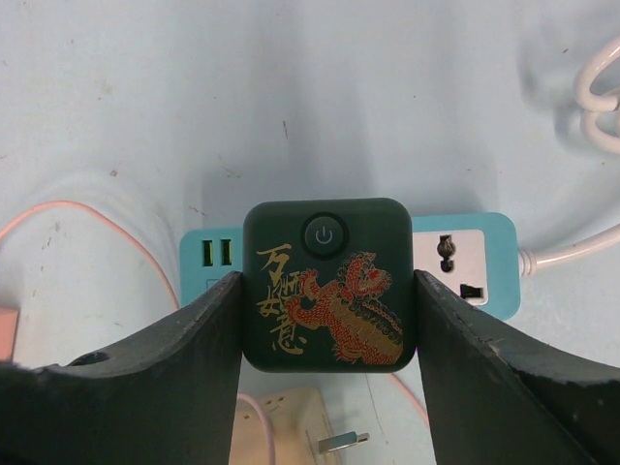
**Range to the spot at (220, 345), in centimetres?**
11.0 centimetres from the camera.

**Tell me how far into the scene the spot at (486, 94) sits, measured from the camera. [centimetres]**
Depth: 21.3 centimetres.

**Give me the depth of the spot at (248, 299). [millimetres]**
It's roughly 133 millimetres from the lens.

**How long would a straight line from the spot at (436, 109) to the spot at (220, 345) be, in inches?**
About 6.6 inches, straight-line.

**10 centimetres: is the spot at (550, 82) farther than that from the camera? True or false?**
true

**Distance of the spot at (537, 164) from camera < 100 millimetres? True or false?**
false

